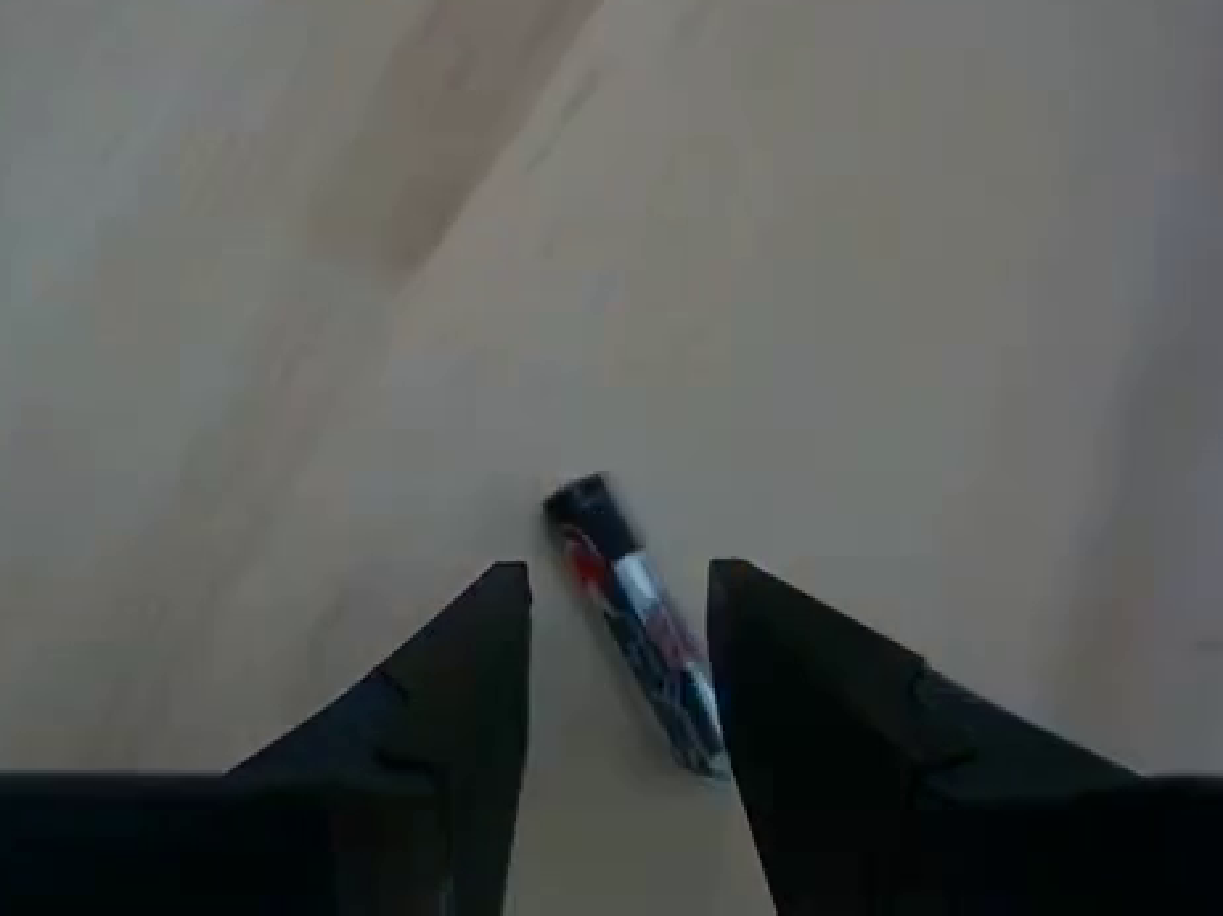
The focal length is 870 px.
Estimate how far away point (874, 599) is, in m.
0.13
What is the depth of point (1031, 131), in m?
0.16
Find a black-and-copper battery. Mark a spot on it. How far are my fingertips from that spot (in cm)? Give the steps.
Where the fingertips would meet: at (610, 591), depth ~ 10.9 cm
Black-and-copper battery: at (591, 530), depth ~ 12.2 cm
Forward = object depth - fingertip depth = 12.2 - 10.9 = 1.3 cm
Right of the fingertips ~ -0.1 cm
Down from the fingertips ~ -0.6 cm
Straight-line distance = sqrt(forward**2 + right**2 + down**2) = sqrt(1.3**2 + (-0.1)**2 + (-0.6)**2) = 1.4 cm
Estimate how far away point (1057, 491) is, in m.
0.14
